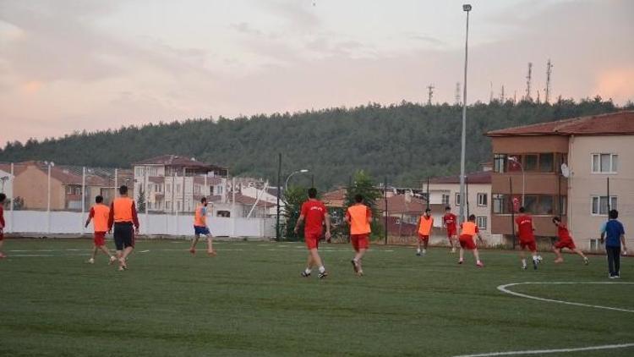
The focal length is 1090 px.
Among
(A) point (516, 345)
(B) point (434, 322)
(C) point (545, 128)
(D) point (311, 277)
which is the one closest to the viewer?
(A) point (516, 345)

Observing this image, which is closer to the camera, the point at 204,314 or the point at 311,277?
the point at 204,314

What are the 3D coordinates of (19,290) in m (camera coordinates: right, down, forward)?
(-5.08, 1.91, 18.70)

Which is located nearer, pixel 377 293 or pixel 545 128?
pixel 377 293

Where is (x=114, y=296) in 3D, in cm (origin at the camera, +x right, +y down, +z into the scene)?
(-332, 193, 1792)

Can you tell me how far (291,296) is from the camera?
61.6ft

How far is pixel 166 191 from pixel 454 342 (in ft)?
178

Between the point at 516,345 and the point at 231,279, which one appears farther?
the point at 231,279

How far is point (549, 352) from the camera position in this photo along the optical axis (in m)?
12.1

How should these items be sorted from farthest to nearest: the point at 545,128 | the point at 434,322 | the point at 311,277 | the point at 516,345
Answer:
the point at 545,128 → the point at 311,277 → the point at 434,322 → the point at 516,345

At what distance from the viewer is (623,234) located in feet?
91.8

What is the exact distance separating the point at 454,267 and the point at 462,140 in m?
29.6

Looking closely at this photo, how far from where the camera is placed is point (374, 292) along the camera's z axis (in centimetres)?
2034

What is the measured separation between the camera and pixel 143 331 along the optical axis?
43.0ft

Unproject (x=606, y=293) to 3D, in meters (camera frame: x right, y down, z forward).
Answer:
(5.79, 2.31, 21.88)

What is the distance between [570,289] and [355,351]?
11981mm

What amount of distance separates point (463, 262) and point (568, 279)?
880 centimetres

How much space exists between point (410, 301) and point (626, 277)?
39.3 feet

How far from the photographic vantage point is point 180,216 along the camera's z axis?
64125 mm

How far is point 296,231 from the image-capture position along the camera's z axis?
84.6 ft

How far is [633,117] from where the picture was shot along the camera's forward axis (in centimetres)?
7344

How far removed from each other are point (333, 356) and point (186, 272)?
14421mm

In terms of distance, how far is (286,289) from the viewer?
20.4 m
